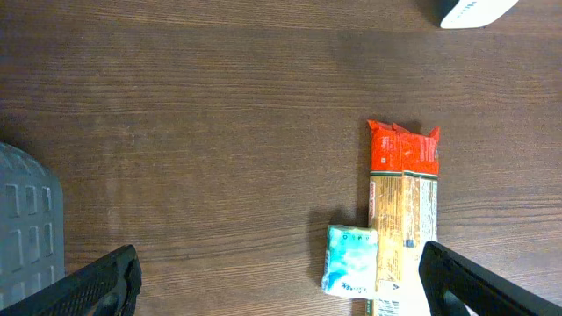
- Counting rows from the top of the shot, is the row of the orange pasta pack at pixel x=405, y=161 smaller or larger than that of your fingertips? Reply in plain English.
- The row number is smaller for the orange pasta pack at pixel x=405, y=161.
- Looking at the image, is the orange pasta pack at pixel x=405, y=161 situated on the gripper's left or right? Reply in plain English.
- From the hand's current position, the orange pasta pack is to the right.
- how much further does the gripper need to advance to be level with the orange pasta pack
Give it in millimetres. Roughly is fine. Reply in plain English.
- Depth-wise, along the approach, the orange pasta pack lies in front of the fingers by 225 mm.
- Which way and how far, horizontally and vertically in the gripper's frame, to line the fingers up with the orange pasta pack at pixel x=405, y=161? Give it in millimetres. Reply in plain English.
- The sideways and vertical offset from the gripper's axis to the orange pasta pack at pixel x=405, y=161 is 143 mm right and 77 mm down.
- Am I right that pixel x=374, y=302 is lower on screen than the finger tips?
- Yes.
